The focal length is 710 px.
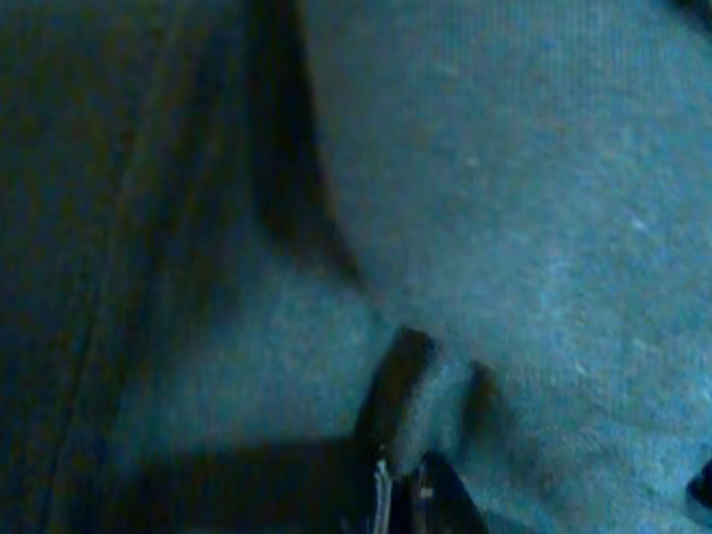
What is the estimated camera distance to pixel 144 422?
0.326 ft

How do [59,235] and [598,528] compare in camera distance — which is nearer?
[59,235]

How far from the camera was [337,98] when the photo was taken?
0.304 ft

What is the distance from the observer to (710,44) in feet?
0.313

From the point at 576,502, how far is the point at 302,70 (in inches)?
3.06

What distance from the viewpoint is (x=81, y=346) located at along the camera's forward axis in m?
0.096

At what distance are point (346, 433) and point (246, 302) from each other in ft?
0.078

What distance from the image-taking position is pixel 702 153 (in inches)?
3.84

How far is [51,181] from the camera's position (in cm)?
9.1

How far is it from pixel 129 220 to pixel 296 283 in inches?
0.91

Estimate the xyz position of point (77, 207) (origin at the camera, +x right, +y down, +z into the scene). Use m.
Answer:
(-0.035, -0.008, 0.092)

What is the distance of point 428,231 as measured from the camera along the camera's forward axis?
95mm

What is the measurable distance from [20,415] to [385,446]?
0.049 meters

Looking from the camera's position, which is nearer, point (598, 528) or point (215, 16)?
point (215, 16)

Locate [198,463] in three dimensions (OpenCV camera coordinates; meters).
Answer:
(-0.022, 0.027, 0.102)

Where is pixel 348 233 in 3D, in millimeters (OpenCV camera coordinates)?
(-1, -5, 96)

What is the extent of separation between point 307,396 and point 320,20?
51 mm

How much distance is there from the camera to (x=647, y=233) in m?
0.099

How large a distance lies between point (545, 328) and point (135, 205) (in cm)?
5.8

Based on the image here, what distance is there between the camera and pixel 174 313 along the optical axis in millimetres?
97
